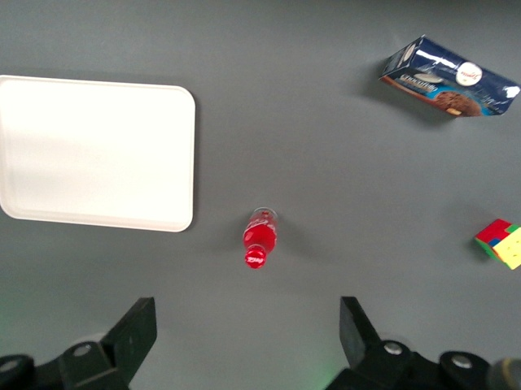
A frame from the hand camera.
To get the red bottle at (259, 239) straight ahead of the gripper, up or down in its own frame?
down

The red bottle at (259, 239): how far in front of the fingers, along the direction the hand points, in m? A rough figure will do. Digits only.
0.30

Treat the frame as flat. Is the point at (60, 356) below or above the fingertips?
below

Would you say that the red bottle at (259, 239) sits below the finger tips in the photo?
no

